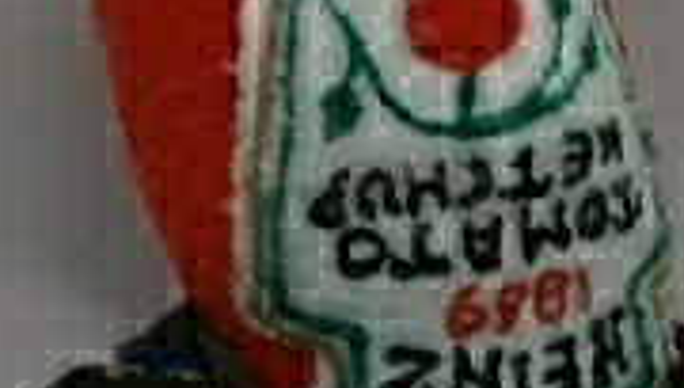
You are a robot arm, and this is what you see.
the spot at (108, 329) camera depth (cm):
18.3
depth order the spot at (583, 317) vs the spot at (9, 336) - farther:
spot at (9, 336)
estimated depth of the spot at (96, 173) (cm):
18.0
